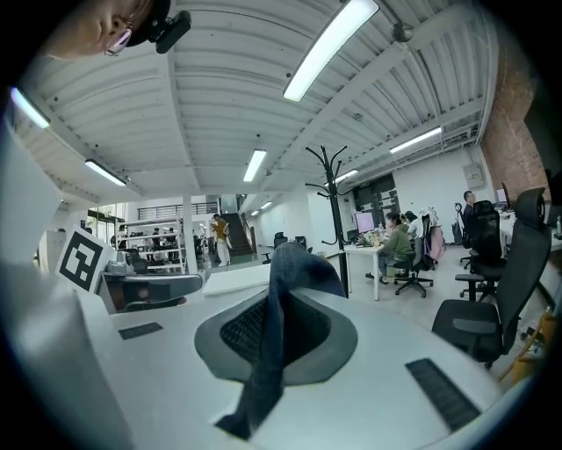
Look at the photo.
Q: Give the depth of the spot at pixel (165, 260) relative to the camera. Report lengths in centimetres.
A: It's 300.6 centimetres away.
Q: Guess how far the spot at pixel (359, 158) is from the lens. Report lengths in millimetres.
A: The depth is 3162 millimetres.
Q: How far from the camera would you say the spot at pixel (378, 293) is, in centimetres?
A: It's roughly 148.9 centimetres from the lens.
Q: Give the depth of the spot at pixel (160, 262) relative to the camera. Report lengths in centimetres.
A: It's about 292.1 centimetres away.
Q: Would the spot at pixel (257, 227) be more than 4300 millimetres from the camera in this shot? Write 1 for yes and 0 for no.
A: 1
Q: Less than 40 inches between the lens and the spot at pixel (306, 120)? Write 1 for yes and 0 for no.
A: 0
